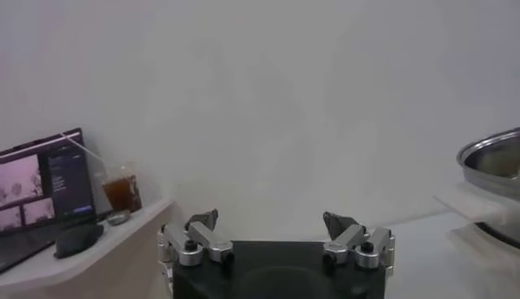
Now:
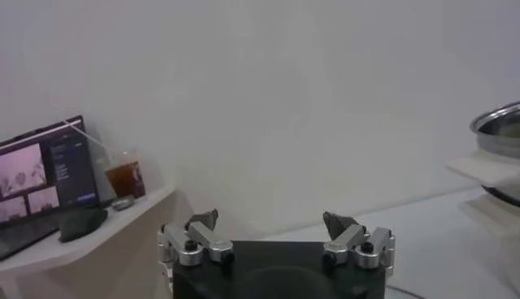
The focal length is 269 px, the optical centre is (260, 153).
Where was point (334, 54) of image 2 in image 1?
[330, 76]
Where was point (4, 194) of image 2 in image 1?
[0, 204]
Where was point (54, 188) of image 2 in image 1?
[50, 199]
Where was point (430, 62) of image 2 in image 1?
[422, 86]
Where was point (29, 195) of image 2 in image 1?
[25, 206]
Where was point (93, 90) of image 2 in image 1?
[93, 103]
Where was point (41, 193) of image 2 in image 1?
[37, 204]
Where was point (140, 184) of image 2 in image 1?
[137, 198]
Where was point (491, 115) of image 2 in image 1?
[477, 146]
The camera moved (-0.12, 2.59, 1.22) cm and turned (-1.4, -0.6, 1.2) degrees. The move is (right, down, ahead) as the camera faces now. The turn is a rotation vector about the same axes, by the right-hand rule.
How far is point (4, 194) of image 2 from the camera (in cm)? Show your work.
Same point in image 1: (0, 204)
Lens distortion: small
Corrected for the turn = (0, 204) rotated by (1.4, 0.6, -1.2) degrees = (8, 202)
Parallax in y = 202 - 194 = 8 px, too small to triangulate
Estimated depth: about 78.7 cm
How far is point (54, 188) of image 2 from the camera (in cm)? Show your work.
Same point in image 1: (50, 199)
Lens distortion: small
Corrected for the turn = (50, 199) rotated by (1.4, 0.6, -1.2) degrees = (56, 196)
Parallax in y = 196 - 188 = 8 px, too small to triangulate
Estimated depth: about 75.6 cm
